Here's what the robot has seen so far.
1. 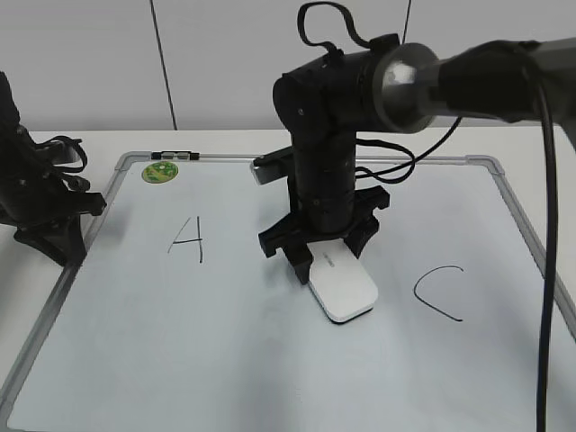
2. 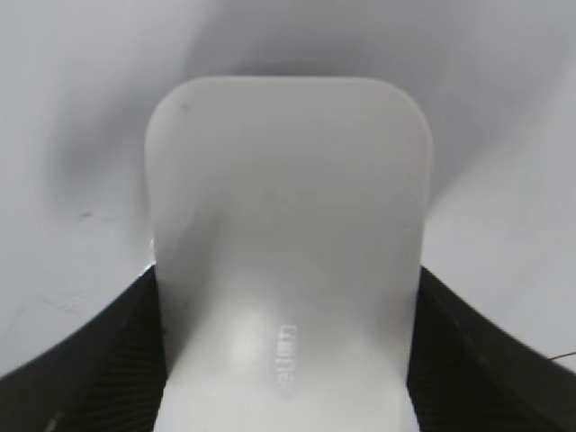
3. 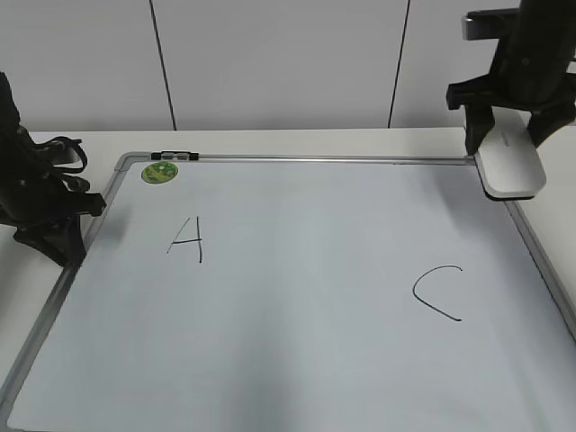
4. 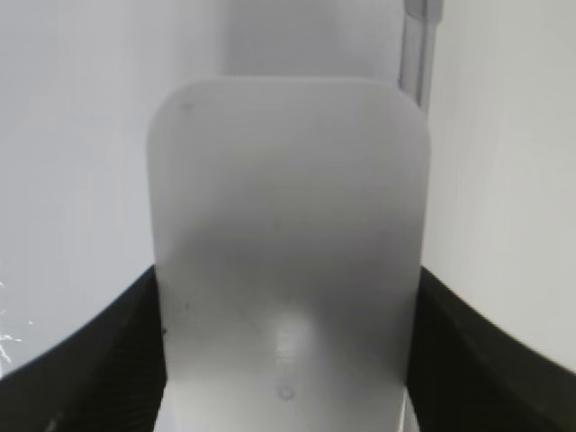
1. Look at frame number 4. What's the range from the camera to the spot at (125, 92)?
It's about 23.6 centimeters away.
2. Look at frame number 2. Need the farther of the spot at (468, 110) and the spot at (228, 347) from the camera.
Farther: the spot at (468, 110)
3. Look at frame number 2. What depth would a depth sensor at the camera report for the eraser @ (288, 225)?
It's roughly 9.8 centimeters from the lens.
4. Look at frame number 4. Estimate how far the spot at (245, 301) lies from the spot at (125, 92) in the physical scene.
Around 17.3 centimeters.
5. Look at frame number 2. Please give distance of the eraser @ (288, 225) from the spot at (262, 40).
~5.8 centimeters
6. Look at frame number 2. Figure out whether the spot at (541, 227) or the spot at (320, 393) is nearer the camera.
The spot at (320, 393) sits closer.
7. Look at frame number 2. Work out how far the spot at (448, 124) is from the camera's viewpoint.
It's 13.6 centimeters away.
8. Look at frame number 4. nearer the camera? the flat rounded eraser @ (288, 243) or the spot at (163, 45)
That's the flat rounded eraser @ (288, 243).
